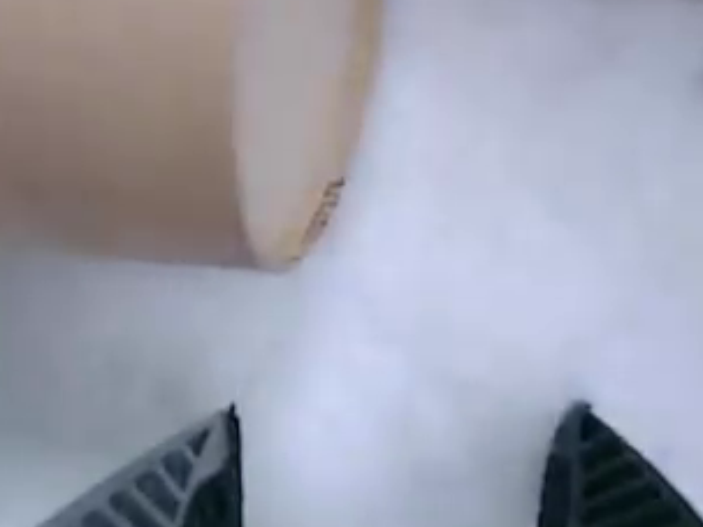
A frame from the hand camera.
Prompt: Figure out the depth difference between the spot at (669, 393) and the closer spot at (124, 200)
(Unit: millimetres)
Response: approximately 39 millimetres

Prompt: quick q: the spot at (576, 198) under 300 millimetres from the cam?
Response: yes

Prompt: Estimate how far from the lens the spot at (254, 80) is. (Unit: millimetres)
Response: approximately 95 millimetres

